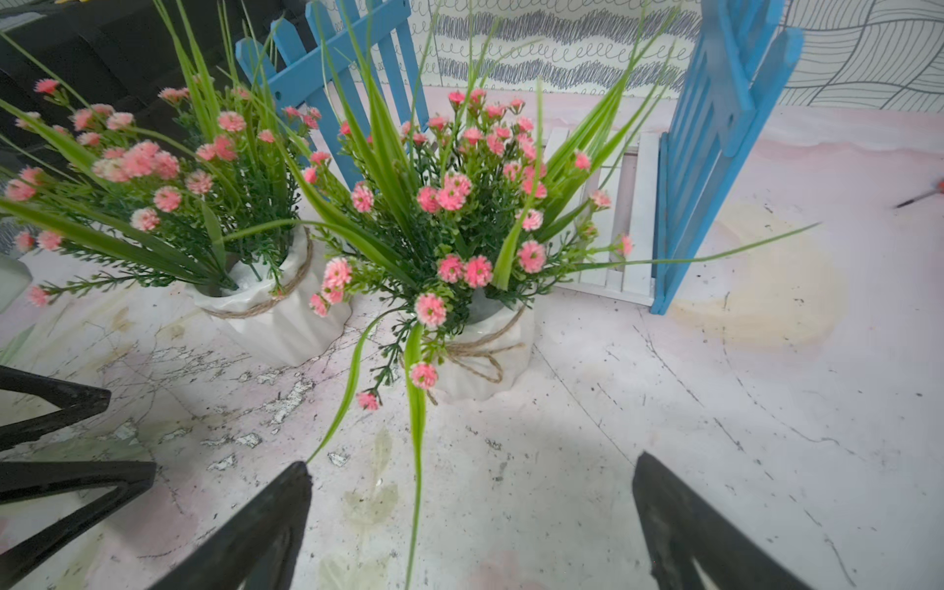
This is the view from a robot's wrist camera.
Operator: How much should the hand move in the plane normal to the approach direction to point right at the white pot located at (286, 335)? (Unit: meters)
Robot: In the tool frame, pointing the fingers straight at the white pot located at (286, 335) calls for a shift of 0.133 m to the left and 0.048 m down.
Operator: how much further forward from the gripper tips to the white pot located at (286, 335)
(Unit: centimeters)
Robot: Projected onto the approach axis, the distance from the fingertips to the white pot located at (286, 335) comes to 13.8 cm.
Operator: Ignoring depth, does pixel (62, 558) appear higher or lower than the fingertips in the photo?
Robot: Pixel (62, 558) is lower in the photo.
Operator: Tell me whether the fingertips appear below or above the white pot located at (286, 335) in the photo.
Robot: The fingertips appear below the white pot located at (286, 335) in the photo.
